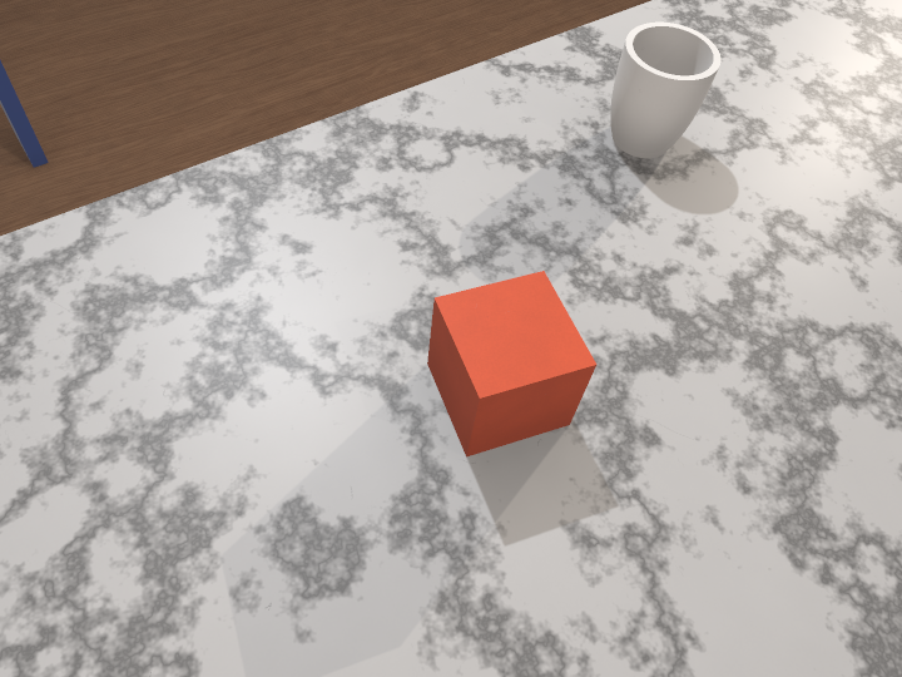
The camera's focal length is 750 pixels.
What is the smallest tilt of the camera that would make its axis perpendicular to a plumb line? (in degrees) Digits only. 55
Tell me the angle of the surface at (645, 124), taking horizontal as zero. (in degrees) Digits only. 83
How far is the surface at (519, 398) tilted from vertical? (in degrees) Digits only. 0
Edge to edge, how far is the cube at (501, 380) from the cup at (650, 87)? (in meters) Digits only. 0.138
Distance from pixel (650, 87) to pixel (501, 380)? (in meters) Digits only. 0.195
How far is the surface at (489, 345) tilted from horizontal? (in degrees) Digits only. 0
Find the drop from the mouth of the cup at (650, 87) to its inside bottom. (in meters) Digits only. 0.053
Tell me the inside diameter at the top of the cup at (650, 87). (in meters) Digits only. 0.042
